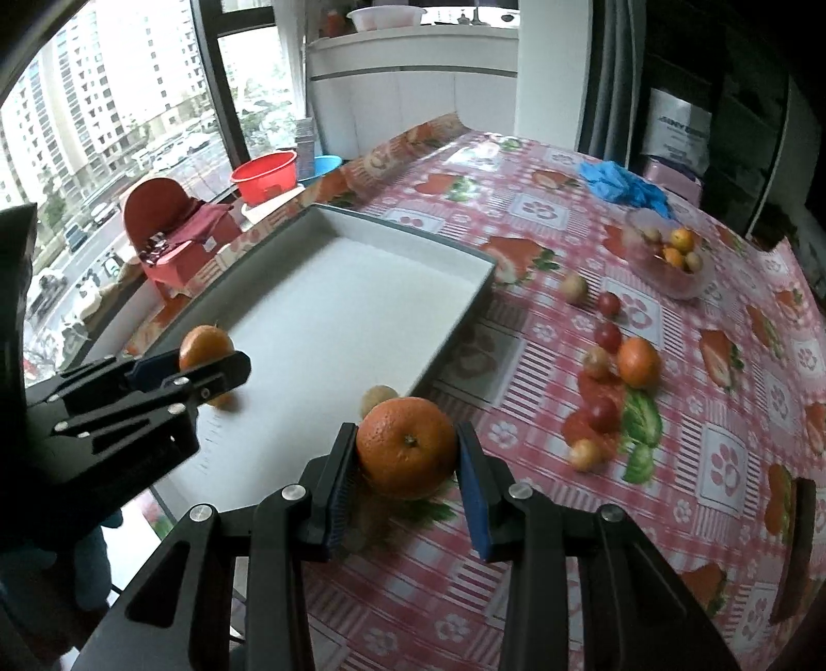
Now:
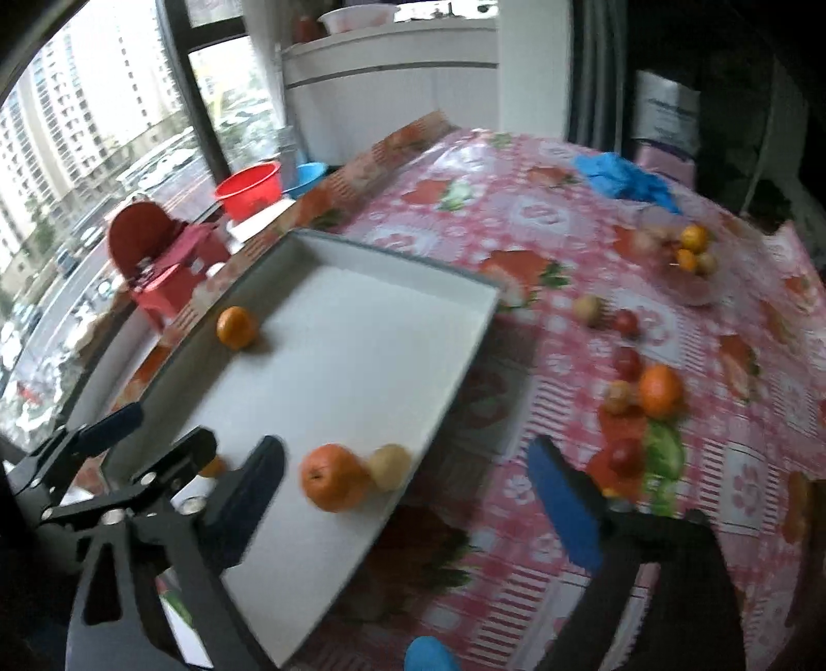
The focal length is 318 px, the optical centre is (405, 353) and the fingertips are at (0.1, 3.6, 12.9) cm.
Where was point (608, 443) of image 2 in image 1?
[587, 404]
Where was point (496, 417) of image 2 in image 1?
[484, 370]
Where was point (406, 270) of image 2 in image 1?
[411, 244]
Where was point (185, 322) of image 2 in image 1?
[208, 276]
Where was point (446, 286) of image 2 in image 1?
[445, 260]
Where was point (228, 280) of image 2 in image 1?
[250, 243]
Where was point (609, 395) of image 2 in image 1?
[589, 362]
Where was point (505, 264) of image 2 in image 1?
[503, 248]
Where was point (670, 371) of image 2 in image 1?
[646, 344]
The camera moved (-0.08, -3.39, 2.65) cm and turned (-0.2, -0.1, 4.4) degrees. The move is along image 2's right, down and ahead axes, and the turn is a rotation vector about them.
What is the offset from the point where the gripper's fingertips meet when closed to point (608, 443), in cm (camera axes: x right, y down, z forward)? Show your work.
Match in image 1: (587, 404)
Lens distortion: too large to triangulate
Depth by eye ≈ 17.2 cm
Right of the camera ≈ 13.4 cm
Down from the camera ≈ 6.0 cm
From the fingertips = (right, down, depth) - fingertips = (13.4, 6.0, 17.2) - (0.1, 3.6, 12.9) = (13.3, 2.4, 4.3) cm
Between the fingers? no
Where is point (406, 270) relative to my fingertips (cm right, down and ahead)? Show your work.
Match in image 1: (411, 244)
Lens distortion: too large to triangulate
Depth by eye ≈ 25.0 cm
Right of the camera ≈ 0.1 cm
Down from the camera ≈ -6.7 cm
From the fingertips = (right, down, depth) - fingertips = (0.1, -6.7, 25.0) - (0.1, 3.6, 12.9) = (0.0, -10.3, 12.1) cm
Between the fingers? no
